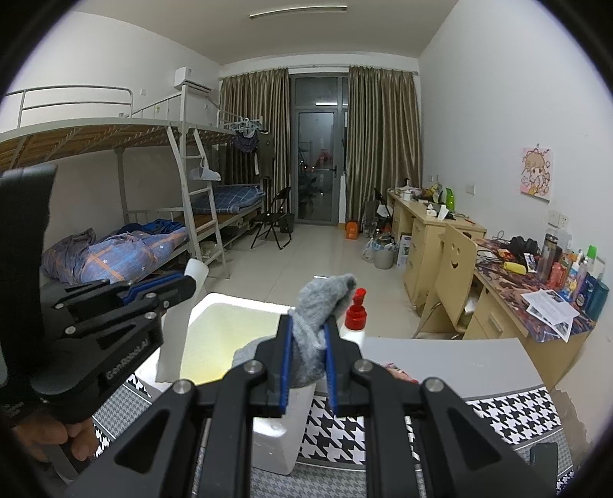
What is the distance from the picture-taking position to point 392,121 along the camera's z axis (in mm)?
2961

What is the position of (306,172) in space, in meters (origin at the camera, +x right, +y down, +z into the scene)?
(-0.008, -1.463, 3.722)

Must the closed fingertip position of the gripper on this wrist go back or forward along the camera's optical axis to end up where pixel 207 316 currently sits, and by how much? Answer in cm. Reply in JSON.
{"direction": "forward", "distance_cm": 17.0}

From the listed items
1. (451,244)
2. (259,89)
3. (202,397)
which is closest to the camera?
(202,397)

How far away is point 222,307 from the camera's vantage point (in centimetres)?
31.3

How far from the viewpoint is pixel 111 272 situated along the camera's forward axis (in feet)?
3.11

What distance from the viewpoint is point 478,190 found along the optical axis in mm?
1556

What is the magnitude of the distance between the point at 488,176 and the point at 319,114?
285.8 centimetres

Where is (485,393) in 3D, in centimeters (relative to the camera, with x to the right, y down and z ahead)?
(33.7, 24.9, 29.1)

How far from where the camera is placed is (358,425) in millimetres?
286

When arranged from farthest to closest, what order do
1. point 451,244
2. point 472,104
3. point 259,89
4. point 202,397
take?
point 259,89, point 472,104, point 451,244, point 202,397

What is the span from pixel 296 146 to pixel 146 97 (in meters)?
2.49

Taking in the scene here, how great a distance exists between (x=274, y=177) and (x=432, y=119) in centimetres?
259.3

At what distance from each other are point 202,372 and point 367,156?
3604 millimetres

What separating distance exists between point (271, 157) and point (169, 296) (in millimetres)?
3623

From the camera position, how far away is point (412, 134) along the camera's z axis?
2.97 meters

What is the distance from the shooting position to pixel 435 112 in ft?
7.56

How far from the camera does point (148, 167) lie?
2.19 m

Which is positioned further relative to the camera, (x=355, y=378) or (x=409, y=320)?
(x=409, y=320)

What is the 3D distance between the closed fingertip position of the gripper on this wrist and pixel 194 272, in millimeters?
117

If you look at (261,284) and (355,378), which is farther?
(261,284)

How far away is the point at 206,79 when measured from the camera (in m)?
2.74

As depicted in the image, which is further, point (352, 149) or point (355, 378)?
point (352, 149)

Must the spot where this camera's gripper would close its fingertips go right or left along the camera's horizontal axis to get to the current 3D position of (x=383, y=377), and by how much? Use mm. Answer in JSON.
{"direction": "right", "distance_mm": 24}

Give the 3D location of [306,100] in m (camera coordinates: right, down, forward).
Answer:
(-0.008, -2.638, 3.217)

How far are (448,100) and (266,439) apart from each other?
10.185 ft

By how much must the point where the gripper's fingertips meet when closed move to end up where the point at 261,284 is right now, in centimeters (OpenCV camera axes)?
(-42.6, 17.7, 203.3)
